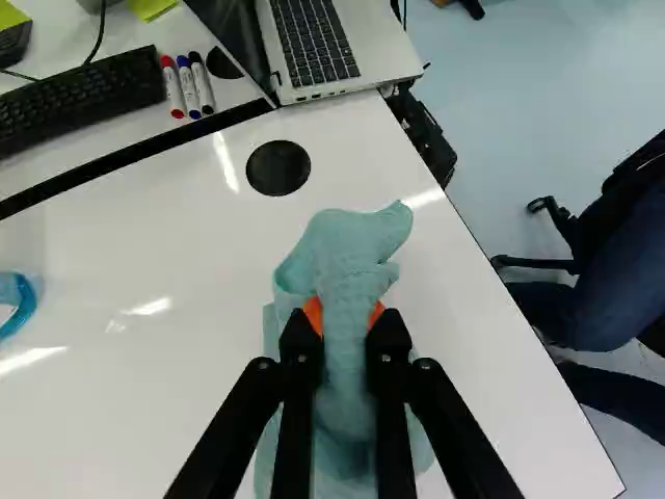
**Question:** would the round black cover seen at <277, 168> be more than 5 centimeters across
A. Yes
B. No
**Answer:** A. Yes

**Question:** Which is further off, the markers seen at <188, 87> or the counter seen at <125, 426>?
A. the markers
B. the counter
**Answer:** A. the markers

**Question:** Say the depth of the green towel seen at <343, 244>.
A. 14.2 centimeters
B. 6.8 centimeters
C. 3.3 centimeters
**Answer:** A. 14.2 centimeters

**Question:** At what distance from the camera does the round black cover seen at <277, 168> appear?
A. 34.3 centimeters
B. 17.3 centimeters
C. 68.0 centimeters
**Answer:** A. 34.3 centimeters

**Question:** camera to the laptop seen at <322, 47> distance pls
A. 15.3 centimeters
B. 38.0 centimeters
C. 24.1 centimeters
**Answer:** B. 38.0 centimeters

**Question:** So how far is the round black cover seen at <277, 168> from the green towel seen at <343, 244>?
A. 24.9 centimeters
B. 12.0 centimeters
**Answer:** A. 24.9 centimeters

